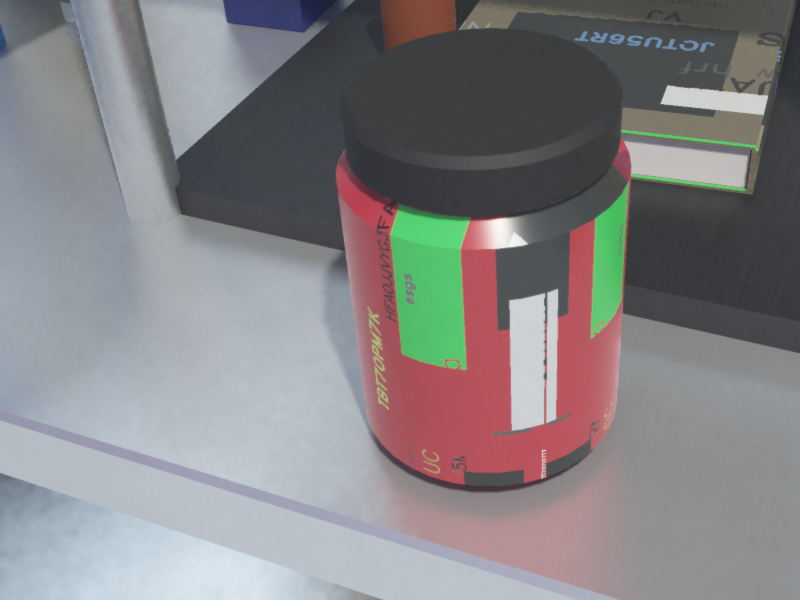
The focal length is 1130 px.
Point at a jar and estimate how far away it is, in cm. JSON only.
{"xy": [486, 250], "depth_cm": 23.8}
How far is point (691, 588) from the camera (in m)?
0.263
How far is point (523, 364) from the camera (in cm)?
25.9
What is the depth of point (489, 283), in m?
0.244
